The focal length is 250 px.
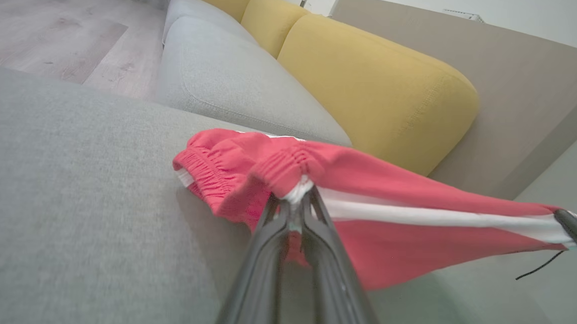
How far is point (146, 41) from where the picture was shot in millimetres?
1727

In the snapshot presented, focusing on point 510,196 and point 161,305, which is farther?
point 510,196

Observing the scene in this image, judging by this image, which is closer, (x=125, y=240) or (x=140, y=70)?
(x=125, y=240)

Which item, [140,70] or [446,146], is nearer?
[446,146]

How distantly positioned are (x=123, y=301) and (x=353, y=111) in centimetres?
86.7

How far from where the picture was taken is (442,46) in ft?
3.257

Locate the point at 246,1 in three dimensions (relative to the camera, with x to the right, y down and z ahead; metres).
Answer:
(-0.408, -1.565, 2.404)

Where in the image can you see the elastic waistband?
(293, 176)

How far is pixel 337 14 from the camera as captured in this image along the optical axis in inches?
66.39

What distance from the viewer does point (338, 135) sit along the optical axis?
76.3cm

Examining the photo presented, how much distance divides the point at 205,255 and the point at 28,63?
126.4 cm

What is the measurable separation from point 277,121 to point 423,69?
47.9 cm

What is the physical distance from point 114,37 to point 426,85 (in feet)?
5.807

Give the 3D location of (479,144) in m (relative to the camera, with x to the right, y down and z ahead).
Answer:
(0.650, -0.058, 0.804)

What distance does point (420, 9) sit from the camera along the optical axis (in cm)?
112.0

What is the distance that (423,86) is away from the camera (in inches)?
27.76

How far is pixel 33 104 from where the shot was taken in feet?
0.755

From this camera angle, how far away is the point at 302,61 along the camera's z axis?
129.7cm

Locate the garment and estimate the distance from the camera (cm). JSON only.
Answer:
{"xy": [213, 168], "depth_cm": 16.8}
